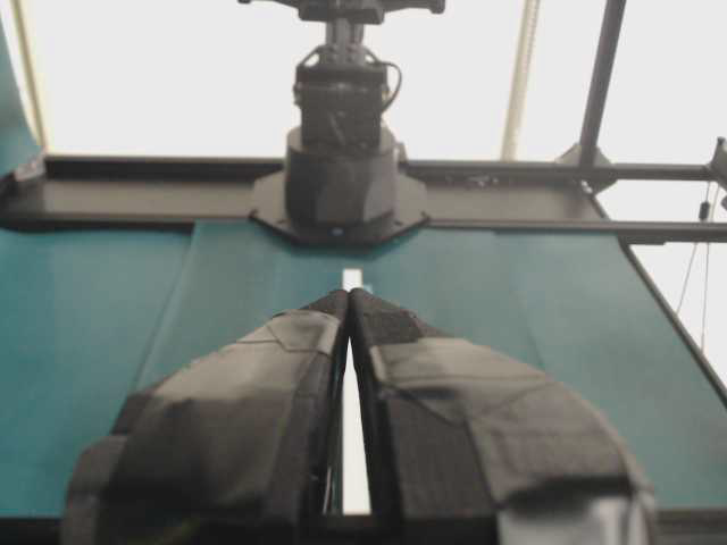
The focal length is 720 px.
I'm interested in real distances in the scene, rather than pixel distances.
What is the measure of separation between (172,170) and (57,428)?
48.3 cm

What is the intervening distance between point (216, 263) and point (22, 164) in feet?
1.136

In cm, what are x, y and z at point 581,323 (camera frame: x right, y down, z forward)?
(21.1, 5.0, 65.9)

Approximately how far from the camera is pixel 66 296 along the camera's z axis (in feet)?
2.227

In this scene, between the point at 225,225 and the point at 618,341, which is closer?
the point at 618,341

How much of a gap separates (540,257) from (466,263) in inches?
3.49

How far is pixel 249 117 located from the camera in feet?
4.301

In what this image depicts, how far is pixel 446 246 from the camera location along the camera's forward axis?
769 millimetres

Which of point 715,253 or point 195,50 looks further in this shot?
point 195,50

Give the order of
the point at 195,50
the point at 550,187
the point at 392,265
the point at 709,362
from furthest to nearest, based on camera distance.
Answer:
1. the point at 195,50
2. the point at 550,187
3. the point at 392,265
4. the point at 709,362

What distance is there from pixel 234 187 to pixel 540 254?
1.251 feet

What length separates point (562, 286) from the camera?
2.348 feet

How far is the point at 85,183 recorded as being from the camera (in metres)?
0.908

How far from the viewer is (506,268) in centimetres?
74.0

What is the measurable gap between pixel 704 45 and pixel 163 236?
1.034 m

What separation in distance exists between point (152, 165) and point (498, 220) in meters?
0.447

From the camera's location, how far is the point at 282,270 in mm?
708

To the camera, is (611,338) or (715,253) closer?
(611,338)

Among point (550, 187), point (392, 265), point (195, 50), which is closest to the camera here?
point (392, 265)

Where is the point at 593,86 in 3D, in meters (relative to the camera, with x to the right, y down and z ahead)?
(0.316, -0.236, 0.938)

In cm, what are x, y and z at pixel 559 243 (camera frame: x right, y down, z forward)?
(23.1, -2.7, 79.7)

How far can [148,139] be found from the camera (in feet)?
4.391

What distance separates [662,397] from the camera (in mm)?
569
